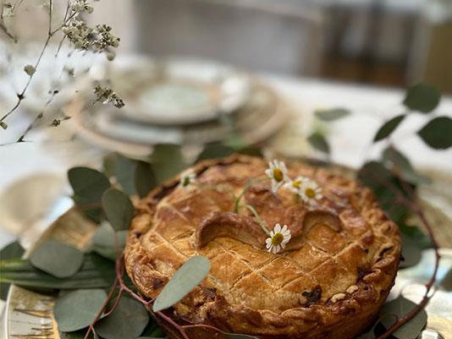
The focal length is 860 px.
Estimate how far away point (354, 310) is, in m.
0.712
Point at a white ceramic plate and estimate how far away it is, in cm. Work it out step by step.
Location: (174, 90)
Edges: (93, 76), (249, 93)
Apparent size = sqrt((249 - 93)^2 + (93 - 76)^2) = 157 px
Actual size: about 20.8 cm
Depth = focal length * actual size / apparent size = 860 * 20.8 / 157 = 113.9 cm
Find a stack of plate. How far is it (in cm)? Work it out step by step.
Location: (179, 106)
Edges: (72, 107), (283, 102)
Apparent size = sqrt((283 - 72)^2 + (107 - 102)^2) = 211 px
Actual size: about 27.2 cm
Depth = focal length * actual size / apparent size = 860 * 27.2 / 211 = 110.9 cm
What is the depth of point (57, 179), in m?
0.982
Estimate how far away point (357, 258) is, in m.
0.750
